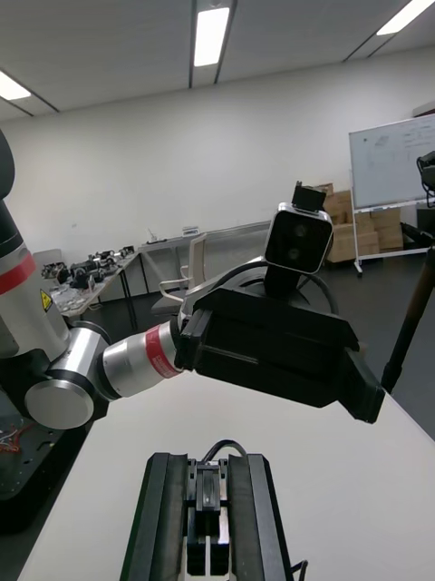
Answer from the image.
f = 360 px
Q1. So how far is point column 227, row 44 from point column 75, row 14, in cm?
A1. 155.0 cm

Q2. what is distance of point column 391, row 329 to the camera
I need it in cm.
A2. 298.6 cm

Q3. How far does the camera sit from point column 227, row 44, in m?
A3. 3.609 m

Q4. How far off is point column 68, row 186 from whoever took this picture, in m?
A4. 4.622 m

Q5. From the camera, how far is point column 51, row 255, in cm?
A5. 462.2 cm

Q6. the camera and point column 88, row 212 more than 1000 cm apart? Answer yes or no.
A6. no

